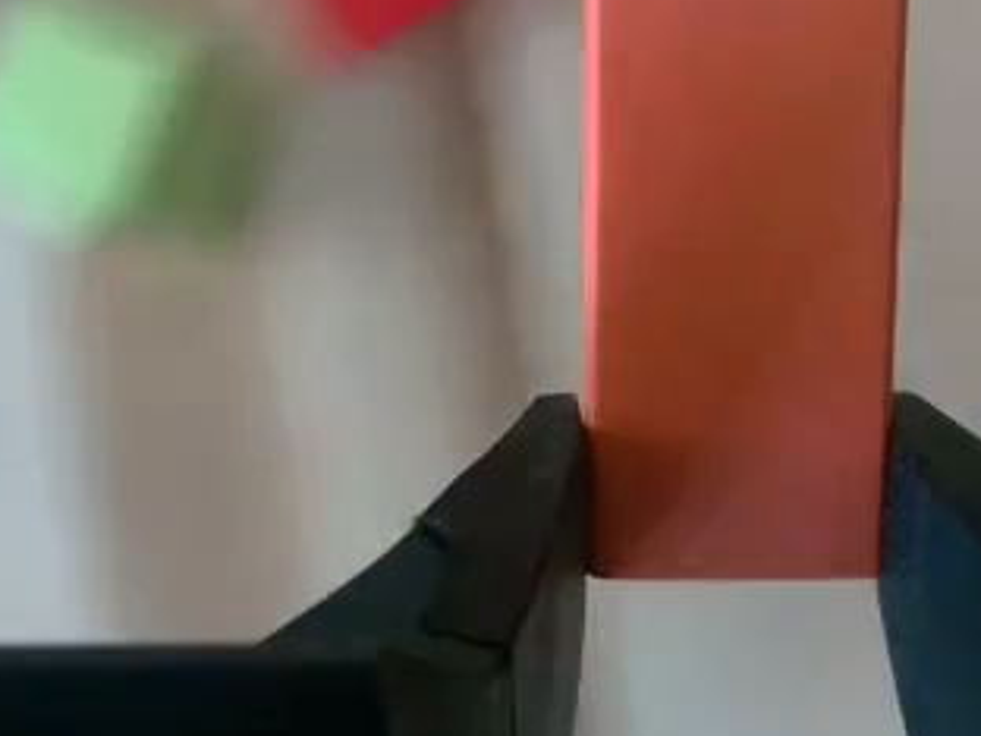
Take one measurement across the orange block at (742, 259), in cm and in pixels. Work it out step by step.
Actual span ≈ 2.8 cm
Endpoints: (585, 257), (893, 261)
Span in the image = sqrt((893 - 585)^2 + (261 - 257)^2) = 308 px
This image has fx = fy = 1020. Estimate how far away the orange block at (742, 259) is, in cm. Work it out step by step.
Depth = focal length * actual span / span in the image = 1020 * 2.8 / 308 = 9.3 cm
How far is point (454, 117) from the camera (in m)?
0.173
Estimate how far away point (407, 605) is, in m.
0.064
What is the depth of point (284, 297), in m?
0.176
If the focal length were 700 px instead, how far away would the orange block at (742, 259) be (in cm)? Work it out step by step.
Depth = focal length * actual span / span in the image = 700 * 2.8 / 308 = 6.4 cm
